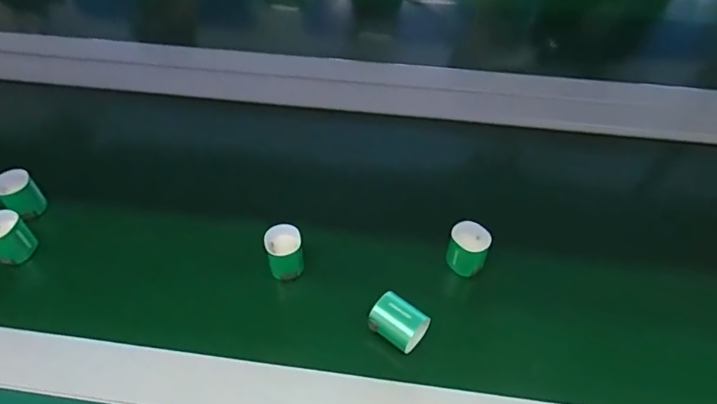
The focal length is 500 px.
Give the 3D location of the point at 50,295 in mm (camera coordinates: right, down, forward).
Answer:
(-280, 85, 457)

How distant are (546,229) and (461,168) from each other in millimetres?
141

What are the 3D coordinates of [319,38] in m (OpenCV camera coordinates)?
(-0.079, -0.327, 1.008)

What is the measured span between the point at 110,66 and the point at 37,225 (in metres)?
0.233

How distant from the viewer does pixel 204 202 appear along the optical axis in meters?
0.528

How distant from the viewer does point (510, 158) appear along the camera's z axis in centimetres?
66.6

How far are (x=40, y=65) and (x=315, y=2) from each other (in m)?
0.511

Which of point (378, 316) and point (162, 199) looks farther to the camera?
point (162, 199)

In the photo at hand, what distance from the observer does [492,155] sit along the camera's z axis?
0.669 meters

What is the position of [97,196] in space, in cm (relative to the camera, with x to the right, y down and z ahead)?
(-25.2, -0.5, 48.7)

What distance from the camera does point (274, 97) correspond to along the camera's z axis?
61.5cm

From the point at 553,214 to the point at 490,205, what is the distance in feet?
0.272

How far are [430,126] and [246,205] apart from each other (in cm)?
26.9

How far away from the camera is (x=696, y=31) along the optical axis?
87.0cm

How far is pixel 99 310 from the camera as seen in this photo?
46.9 cm

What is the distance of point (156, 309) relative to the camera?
0.484 m

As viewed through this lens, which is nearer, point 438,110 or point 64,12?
point 438,110

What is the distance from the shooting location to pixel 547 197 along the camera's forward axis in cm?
67.1

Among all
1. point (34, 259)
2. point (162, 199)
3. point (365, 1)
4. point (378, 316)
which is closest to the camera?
point (378, 316)

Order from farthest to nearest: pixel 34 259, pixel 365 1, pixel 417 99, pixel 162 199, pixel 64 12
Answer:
pixel 64 12 → pixel 365 1 → pixel 417 99 → pixel 162 199 → pixel 34 259

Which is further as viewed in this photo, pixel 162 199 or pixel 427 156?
pixel 427 156

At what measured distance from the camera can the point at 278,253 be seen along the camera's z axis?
0.394m

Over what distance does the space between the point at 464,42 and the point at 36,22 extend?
926 mm
